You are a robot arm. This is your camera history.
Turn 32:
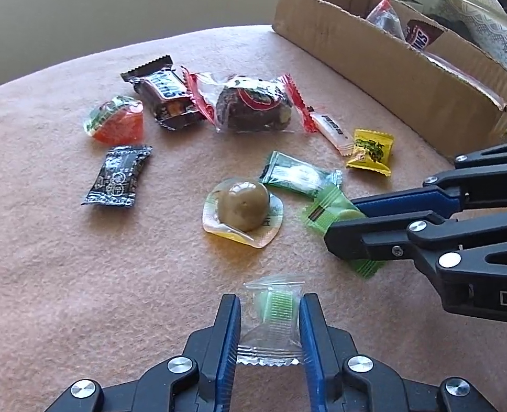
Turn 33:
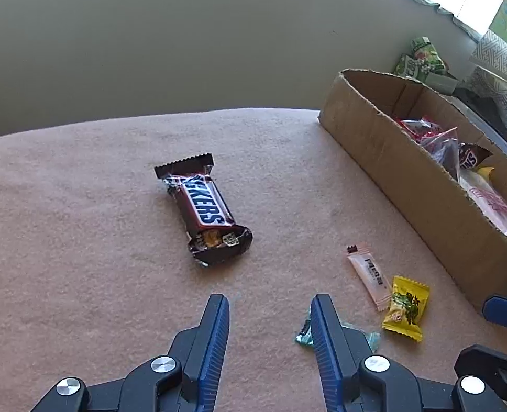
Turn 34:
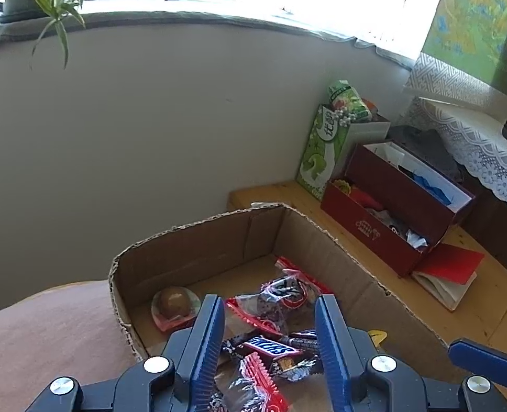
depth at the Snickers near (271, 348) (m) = 0.190
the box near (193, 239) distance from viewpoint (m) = 0.252
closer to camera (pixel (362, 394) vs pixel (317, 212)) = pixel (362, 394)
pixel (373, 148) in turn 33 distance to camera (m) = 0.264
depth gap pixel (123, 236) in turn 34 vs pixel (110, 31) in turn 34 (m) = 0.274
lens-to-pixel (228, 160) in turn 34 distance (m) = 0.767
